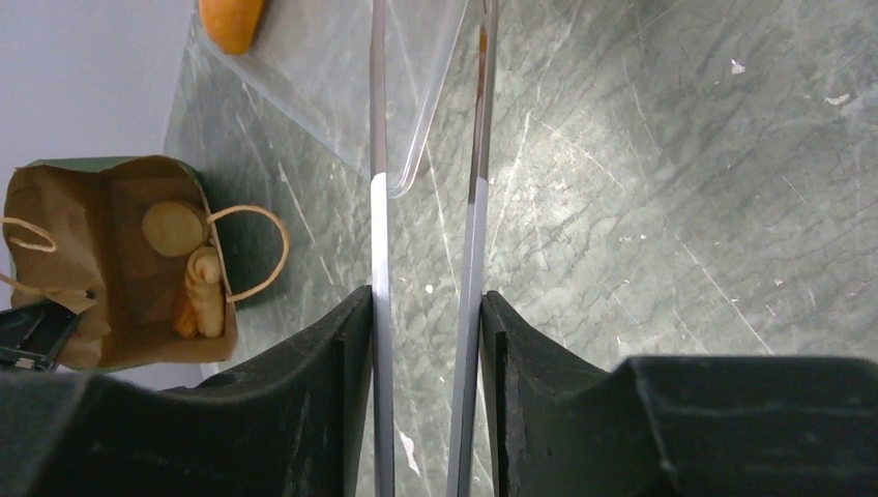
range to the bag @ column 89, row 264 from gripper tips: 419 millimeters.
